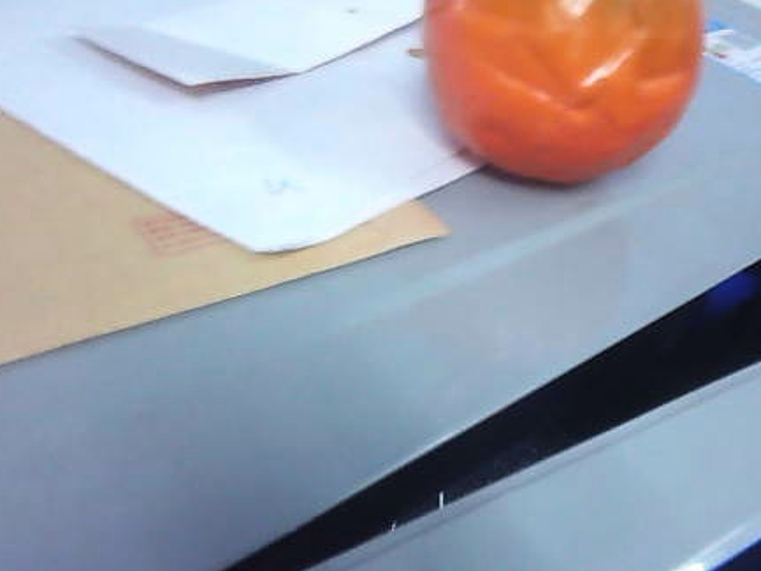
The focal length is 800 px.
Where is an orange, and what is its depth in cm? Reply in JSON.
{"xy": [561, 30], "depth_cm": 18.5}
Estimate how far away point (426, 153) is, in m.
0.229
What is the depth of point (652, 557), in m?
0.129
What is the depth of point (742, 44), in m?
0.352
